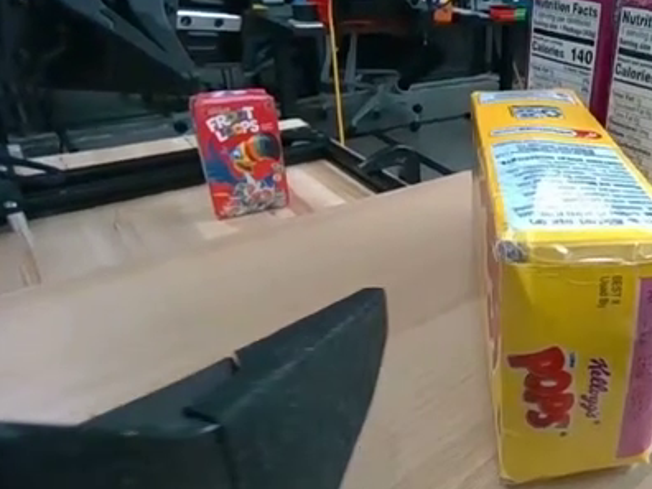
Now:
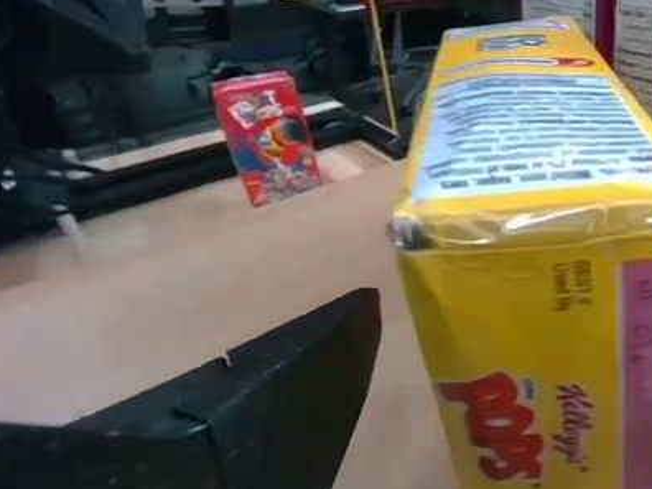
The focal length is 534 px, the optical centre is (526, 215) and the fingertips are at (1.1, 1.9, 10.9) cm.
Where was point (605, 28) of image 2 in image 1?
[600, 103]
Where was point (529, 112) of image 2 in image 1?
[571, 174]
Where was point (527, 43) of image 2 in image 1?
[549, 114]
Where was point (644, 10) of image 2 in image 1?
[633, 96]
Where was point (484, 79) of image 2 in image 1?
[529, 144]
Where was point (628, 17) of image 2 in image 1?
[620, 98]
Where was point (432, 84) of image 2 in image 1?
[484, 140]
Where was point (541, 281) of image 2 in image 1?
[591, 287]
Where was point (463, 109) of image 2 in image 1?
[522, 167]
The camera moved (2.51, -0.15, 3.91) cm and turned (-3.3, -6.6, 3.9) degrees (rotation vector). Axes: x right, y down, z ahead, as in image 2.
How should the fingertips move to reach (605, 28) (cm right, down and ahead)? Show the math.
In image 1: (600, 103)
Lens distortion: small
With the camera's turn undone = (600, 103) rotated by (3.3, 6.6, -3.9) degrees = (656, 60)
Shift in x = 656 − 605 = 51 px
Pixels from centre = 656 − 526 = 130 px
Depth = (focal length × move right − pixels from centre × move ahead) / shift = (534 × 2.51 − 130 × 3.91) / 51 = (1340.34 − 508.3) / 51 = 832.04 / 51 = 16.3 cm
Right of the camera = (x − centre x) × depth / focal length = (605 − 526) × 16.3 / 534 = 2.4 cm
Down from the camera = (y − centre y) × depth / focal length = (28 − 215) × 16.3 / 534 = -5.7 cm
Offset = (right, down, depth) − fingertips = (2.4, -5.7, 16.3) − (1.1, 1.9, 10.9) = (1.3, -7.6, 5.4) cm
If I closed now, would that point be between the fingertips? no
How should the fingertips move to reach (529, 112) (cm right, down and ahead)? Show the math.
In image 1: (571, 174)
Lens distortion: small
With the camera's turn undone = (571, 174) rotated by (3.3, 6.6, -3.9) degrees = (630, 137)
Shift in x = 630 − 529 = 101 px
Pixels from centre = 630 − 526 = 104 px
Depth = (focal length × move right − pixels from centre × move ahead) / shift = (534 × 2.51 − 104 × 3.91) / 101 = (1340.34 − 406.64) / 101 = 933.7 / 101 = 9.2 cm
Right of the camera = (x − centre x) × depth / focal length = (529 − 526) × 9.2 / 534 = 0.1 cm
Down from the camera = (y − centre y) × depth / focal length = (112 − 215) × 9.2 / 534 = -1.8 cm
Offset = (right, down, depth) − fingertips = (0.1, -1.8, 9.2) − (1.1, 1.9, 10.9) = (-1.0, -3.7, -1.7) cm
If I closed now, would that point be between the fingertips? no
